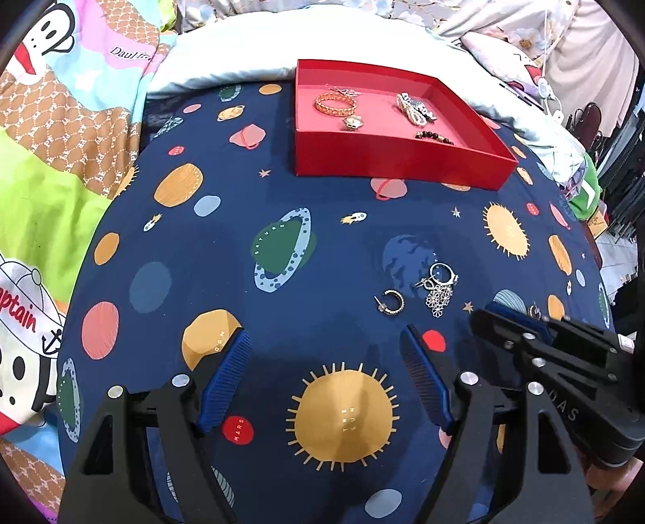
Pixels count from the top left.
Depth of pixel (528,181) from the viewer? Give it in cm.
Around 27.1 cm
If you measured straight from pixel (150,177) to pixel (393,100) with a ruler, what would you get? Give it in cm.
Around 35.8 cm
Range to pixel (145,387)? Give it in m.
Around 0.121 m
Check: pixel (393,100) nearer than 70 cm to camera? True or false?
True
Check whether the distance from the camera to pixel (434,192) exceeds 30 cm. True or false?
False
